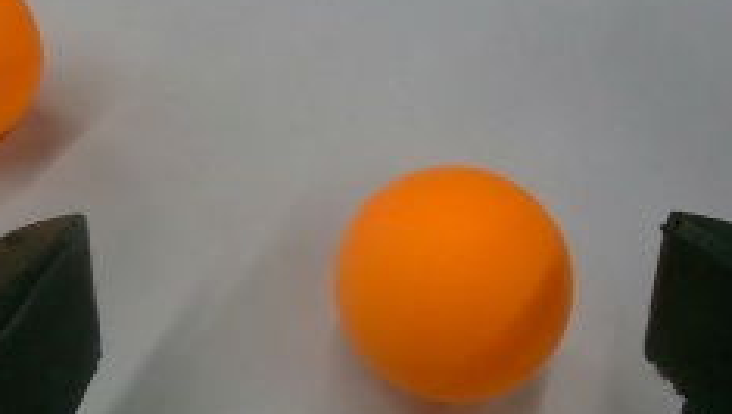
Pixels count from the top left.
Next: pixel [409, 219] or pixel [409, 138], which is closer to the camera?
pixel [409, 219]

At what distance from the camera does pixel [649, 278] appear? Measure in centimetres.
15.7

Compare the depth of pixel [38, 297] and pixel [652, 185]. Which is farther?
pixel [652, 185]

